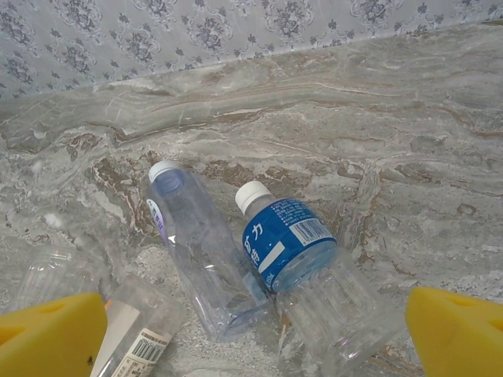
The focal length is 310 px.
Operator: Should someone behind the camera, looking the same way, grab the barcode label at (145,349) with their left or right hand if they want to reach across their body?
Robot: right
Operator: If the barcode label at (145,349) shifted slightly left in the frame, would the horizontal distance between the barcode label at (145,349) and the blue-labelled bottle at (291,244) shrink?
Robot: no
